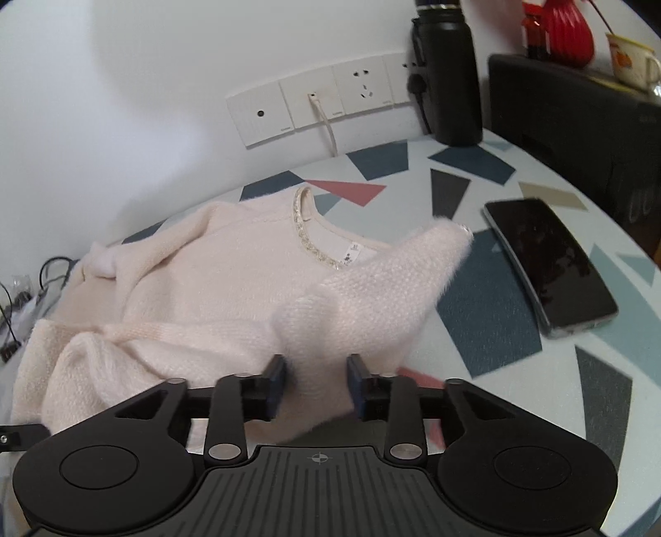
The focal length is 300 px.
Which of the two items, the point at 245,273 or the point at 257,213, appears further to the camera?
the point at 257,213

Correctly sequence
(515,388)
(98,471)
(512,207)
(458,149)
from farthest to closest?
(458,149)
(512,207)
(515,388)
(98,471)

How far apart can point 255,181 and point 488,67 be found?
462mm

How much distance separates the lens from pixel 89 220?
1.636 feet

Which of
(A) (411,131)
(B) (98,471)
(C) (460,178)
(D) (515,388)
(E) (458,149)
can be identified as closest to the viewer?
(B) (98,471)

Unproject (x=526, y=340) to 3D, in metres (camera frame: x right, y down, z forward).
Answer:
(0.154, 0.038, 0.185)

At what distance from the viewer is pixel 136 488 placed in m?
0.043

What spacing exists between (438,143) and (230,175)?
35.2 cm

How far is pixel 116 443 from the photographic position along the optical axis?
0.054 metres

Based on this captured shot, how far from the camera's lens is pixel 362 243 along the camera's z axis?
29.2 cm

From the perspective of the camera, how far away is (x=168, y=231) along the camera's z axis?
0.378 meters

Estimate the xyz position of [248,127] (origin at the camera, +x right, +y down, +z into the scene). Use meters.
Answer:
(-0.107, -0.258, 0.442)

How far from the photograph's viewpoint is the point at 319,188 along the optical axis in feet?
1.362

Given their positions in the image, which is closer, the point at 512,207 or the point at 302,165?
the point at 512,207

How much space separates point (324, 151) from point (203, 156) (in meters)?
0.206

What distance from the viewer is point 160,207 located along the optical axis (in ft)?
1.678

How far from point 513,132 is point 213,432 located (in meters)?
0.551

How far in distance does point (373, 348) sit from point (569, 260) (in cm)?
20.8

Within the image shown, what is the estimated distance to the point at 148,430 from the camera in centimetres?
6.1

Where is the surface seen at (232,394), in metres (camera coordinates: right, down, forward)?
(-0.023, 0.030, 0.081)

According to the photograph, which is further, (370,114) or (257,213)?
(370,114)

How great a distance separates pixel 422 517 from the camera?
0.040 metres

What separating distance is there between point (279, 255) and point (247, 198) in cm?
19.0
